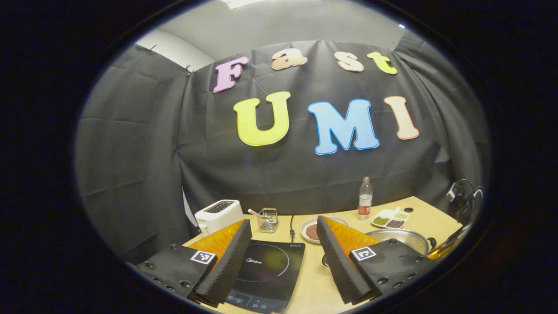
From where the picture was taken, the toaster at 217,214 is about 19.2 in away.
From where the picture was taken, the spot at pixel 254,73 is about 30.2 in away.
From where the picture was taken, the spot at pixel 197,186 is about 33.6 in away.
From where the picture was taken, the spot at pixel 356,142 is about 26.2 in away.
From where the picture was taken, the spot at pixel 325,107 is about 27.1 in away.
From where the picture was taken, the spot at pixel 363,91 is about 25.1 in away.
The distance separating the spot at pixel 167,165 and the spot at pixel 363,91 is roughly 54.1 in.
